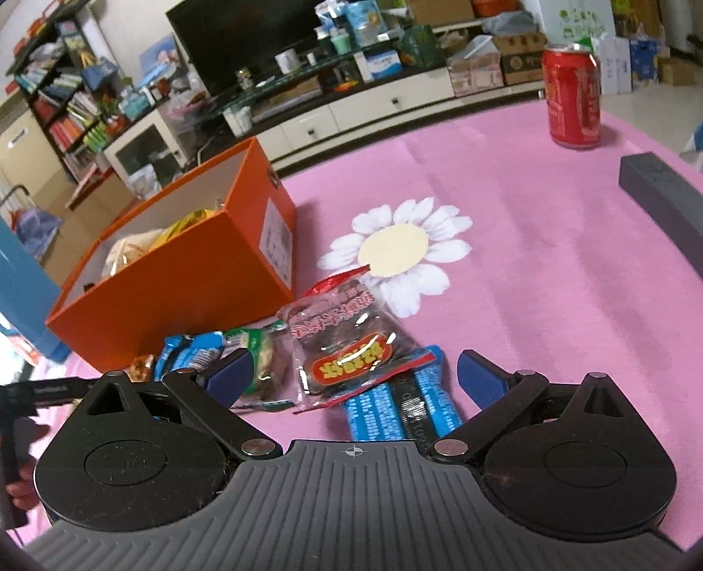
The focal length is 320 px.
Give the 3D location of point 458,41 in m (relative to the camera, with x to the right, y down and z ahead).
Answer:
(0.462, -1.087, 1.187)

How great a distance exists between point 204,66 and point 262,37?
0.357 m

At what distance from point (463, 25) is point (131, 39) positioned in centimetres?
204.8

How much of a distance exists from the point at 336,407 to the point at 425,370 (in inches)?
2.46

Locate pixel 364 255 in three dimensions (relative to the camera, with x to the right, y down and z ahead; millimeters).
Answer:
(5, -17, 279)

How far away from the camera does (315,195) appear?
1.288 feet

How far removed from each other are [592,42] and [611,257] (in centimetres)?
165.2

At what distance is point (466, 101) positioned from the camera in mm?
1306

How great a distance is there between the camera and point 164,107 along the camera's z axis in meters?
1.342

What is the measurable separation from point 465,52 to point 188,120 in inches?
54.95

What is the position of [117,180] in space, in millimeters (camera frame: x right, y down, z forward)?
(-1241, -491, 1303)

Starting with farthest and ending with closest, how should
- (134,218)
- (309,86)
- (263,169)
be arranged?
1. (309,86)
2. (134,218)
3. (263,169)

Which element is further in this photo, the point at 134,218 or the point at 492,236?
the point at 134,218

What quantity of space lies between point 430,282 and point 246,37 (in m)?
1.733

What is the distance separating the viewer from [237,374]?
0.360 feet

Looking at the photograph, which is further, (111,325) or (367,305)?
(111,325)

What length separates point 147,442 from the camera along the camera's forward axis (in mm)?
50

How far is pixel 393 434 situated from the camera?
0.139m

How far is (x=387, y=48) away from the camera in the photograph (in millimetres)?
1210

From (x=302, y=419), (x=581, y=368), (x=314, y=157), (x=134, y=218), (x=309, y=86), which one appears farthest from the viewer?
(x=314, y=157)

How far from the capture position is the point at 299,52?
51.94 inches

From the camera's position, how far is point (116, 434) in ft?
0.162

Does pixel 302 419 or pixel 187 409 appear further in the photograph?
pixel 302 419
